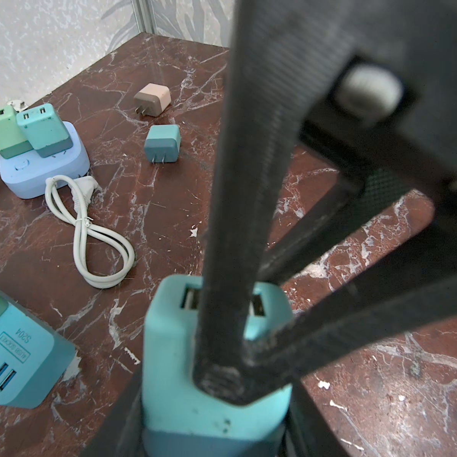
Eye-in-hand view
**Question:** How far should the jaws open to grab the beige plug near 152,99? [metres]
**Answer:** approx. 0.054 metres

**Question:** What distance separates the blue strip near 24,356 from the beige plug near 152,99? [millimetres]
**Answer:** approx. 342 millimetres

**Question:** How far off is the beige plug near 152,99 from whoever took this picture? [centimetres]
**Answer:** approx. 39.3 centimetres

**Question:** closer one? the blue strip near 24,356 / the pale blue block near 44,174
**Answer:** the blue strip

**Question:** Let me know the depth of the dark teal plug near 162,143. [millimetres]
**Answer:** approx. 331 millimetres

